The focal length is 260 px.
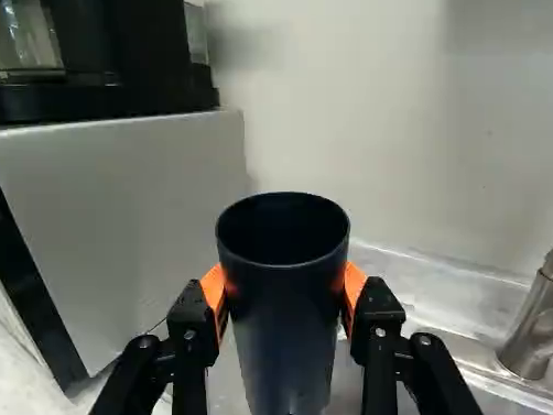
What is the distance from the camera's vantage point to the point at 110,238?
12.24 inches

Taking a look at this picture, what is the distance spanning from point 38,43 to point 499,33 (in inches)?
23.39

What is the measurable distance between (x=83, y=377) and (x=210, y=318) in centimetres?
31.9

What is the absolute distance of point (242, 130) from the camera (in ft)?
1.59

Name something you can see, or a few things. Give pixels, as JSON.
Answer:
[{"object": "dark cup", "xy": [286, 330]}]

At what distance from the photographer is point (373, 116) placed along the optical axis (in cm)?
43.7

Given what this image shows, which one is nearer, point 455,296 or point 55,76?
point 55,76

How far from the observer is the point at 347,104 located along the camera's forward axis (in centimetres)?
45.2

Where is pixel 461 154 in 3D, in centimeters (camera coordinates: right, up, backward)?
(27.8, 7.9, -39.4)

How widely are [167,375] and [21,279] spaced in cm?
23.2

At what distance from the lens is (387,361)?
4.18 inches

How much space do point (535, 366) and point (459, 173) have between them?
0.27 meters

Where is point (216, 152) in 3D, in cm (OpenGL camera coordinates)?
(-9.7, 8.9, -43.7)

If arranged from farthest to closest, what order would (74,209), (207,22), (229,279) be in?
(207,22), (74,209), (229,279)

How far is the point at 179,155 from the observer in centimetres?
37.4

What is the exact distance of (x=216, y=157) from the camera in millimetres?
440

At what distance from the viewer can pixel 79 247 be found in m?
0.28

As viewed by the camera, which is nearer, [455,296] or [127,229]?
[127,229]
